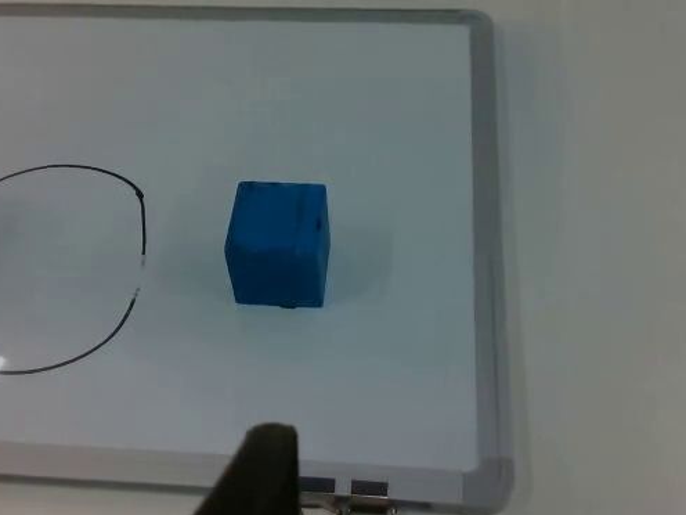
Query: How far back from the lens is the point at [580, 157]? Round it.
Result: 21 in.
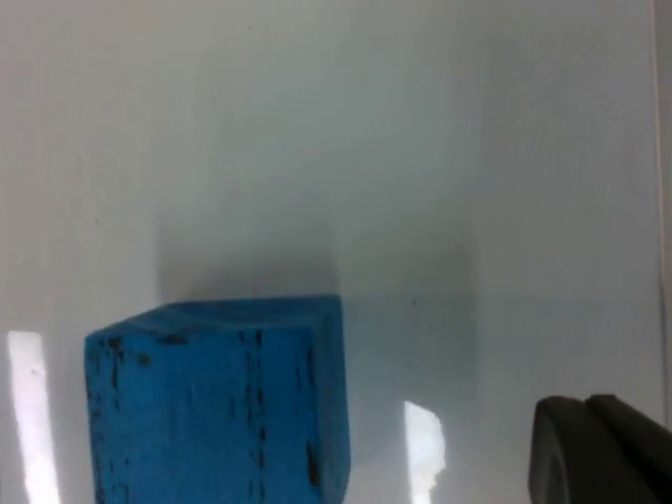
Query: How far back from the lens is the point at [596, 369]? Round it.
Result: 7 in.
